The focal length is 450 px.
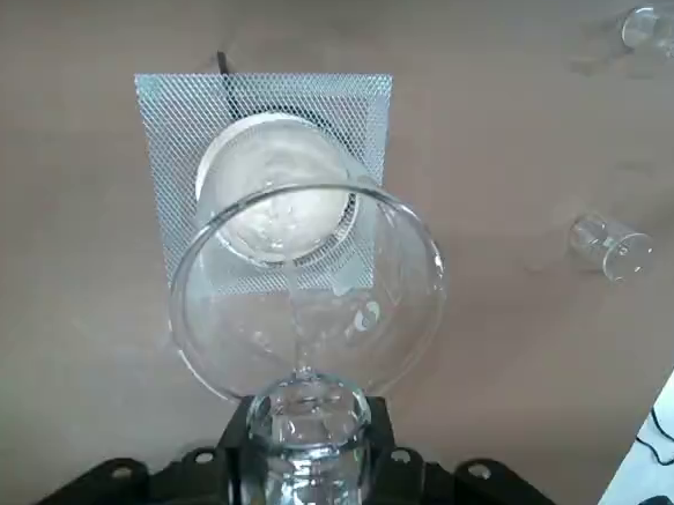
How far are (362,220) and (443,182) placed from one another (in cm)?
17.2

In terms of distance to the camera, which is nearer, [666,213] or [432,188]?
[432,188]

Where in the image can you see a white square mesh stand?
(178, 109)

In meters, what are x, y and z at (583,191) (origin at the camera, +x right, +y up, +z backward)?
(0.246, 0.061, -0.444)

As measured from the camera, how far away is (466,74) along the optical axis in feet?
1.21

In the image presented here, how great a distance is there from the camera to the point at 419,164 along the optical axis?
1.306 ft

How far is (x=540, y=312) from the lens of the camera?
51.0 cm

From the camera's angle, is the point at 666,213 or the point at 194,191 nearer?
the point at 194,191

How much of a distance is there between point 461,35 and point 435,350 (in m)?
0.32

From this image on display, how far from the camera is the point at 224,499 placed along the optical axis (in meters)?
0.09

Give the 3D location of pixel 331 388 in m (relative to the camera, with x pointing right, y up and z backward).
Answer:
(-0.002, -0.044, -0.142)

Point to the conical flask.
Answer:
(306, 328)

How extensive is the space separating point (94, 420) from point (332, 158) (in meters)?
0.40

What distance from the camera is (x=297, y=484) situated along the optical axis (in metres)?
0.12

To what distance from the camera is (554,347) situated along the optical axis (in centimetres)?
54.2

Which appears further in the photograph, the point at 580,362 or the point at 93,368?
the point at 580,362

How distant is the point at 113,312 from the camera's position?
1.343 ft

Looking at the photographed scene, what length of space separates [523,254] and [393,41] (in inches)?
10.04

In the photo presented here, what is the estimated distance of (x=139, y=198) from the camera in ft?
1.20
